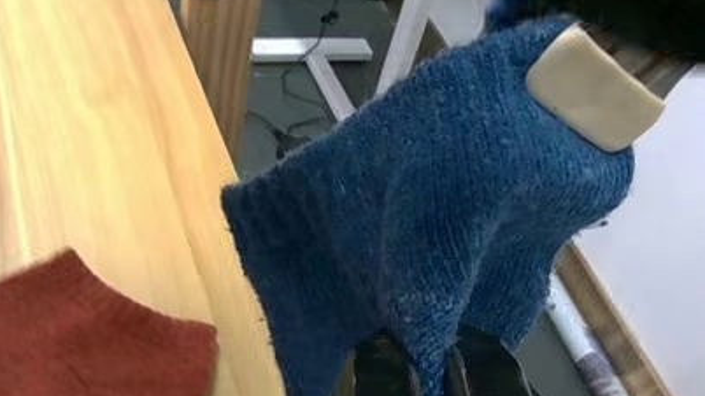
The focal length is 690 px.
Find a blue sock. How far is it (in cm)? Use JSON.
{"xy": [420, 221], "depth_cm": 9.1}
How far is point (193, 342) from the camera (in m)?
0.273
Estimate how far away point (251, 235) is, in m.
0.124
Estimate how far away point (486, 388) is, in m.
0.075
